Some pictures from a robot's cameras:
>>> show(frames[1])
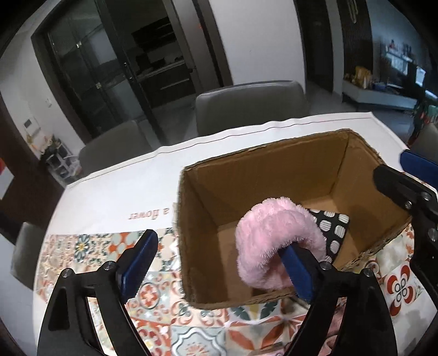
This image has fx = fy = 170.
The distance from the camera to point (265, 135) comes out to 43.9cm.
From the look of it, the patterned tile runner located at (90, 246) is 34.2cm from the camera.
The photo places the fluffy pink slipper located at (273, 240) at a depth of 9.4cm.
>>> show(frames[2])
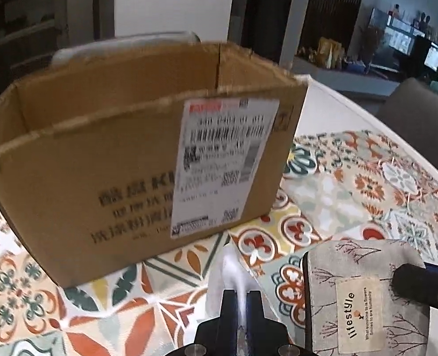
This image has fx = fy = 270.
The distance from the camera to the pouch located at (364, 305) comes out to 13.0cm.
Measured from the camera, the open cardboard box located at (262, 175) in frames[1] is 20.7cm away.
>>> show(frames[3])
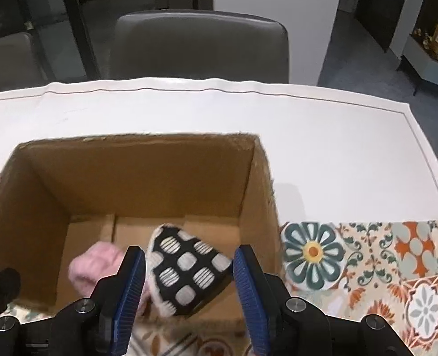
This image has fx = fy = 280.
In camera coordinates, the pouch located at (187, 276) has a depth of 25.4cm.
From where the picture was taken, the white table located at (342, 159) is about 41.7cm away.
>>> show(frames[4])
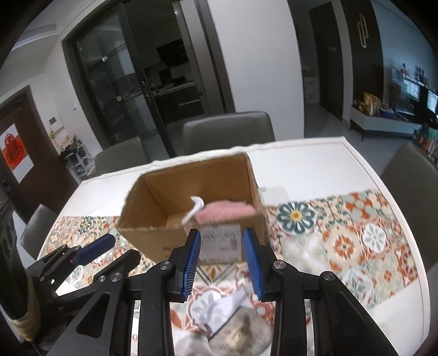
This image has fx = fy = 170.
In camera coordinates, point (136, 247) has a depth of 26.7cm.
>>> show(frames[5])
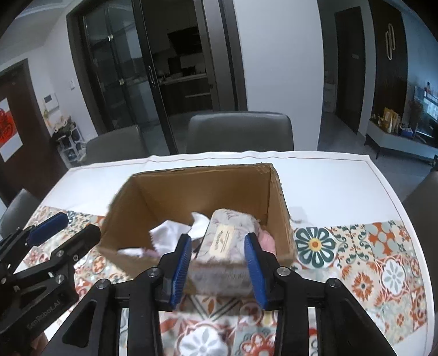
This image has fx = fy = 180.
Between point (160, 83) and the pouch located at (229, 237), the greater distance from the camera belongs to point (160, 83).
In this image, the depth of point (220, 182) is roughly 27.2cm.
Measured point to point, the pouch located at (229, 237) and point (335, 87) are 361.9cm apart.
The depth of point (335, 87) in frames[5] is 249.5cm.
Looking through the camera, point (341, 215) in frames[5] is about 32.2cm away.
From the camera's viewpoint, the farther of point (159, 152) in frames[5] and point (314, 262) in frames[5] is point (159, 152) in frames[5].
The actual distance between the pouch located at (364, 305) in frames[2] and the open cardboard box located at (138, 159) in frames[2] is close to 16.4cm.
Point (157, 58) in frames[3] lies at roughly 51.9cm from the camera.
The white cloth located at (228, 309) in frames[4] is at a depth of 24.2cm.
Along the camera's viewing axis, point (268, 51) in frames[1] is 86.5cm out.
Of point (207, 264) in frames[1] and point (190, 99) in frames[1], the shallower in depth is point (207, 264) in frames[1].
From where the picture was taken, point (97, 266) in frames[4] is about 35.2cm away.
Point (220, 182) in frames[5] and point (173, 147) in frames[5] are 154.6cm apart.
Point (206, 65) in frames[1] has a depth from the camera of 108.0cm.
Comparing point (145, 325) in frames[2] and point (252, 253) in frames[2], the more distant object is point (252, 253) in frames[2].
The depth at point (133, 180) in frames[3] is 26.5cm.
